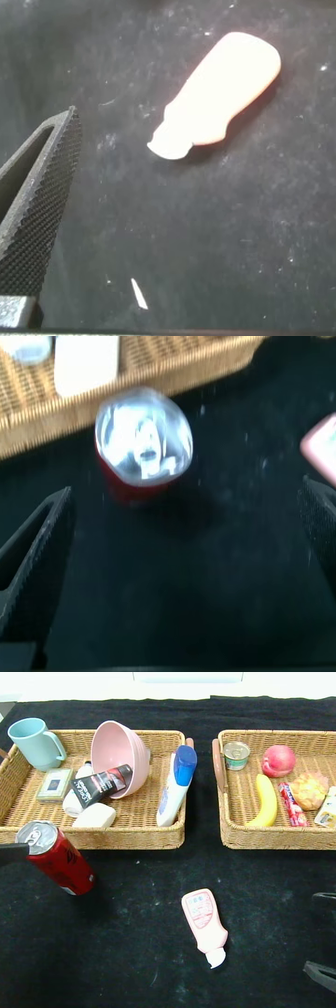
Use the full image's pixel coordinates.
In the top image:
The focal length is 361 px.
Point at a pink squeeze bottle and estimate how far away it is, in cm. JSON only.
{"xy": [225, 83], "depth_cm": 27.2}
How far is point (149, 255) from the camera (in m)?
0.245
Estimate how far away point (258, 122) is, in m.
0.271
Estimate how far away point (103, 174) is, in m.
0.294
